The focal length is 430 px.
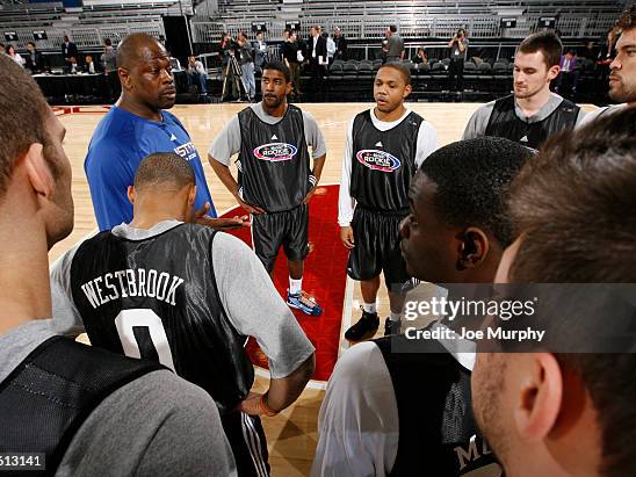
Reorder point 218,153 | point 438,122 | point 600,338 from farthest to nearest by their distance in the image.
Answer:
1. point 438,122
2. point 218,153
3. point 600,338

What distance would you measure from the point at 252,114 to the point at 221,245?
2.18 m

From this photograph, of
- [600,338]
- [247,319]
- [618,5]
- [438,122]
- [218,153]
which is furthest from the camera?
[618,5]

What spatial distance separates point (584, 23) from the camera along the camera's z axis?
1397 centimetres

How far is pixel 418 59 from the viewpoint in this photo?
512 inches

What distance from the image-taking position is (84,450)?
62 cm

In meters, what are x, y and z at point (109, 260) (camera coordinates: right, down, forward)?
(-0.69, 0.07, 1.43)

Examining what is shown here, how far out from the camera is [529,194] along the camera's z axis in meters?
0.58

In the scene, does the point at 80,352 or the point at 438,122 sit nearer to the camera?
the point at 80,352

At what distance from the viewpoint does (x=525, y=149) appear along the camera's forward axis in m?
1.27

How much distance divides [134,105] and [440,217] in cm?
214

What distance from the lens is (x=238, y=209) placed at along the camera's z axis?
553 centimetres

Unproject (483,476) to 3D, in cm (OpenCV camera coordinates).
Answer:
(45, 65, 115)

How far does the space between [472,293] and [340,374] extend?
1.38 ft

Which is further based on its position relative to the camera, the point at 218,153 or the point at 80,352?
the point at 218,153

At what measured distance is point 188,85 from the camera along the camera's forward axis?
13.4 meters

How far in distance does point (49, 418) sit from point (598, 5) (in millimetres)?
18511

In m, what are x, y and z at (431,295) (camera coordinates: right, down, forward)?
(0.94, 0.47, 3.55)

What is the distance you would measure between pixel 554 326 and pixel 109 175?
2.39m

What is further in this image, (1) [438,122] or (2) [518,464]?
(1) [438,122]

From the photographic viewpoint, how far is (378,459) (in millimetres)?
1114

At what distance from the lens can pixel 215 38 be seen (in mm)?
16652
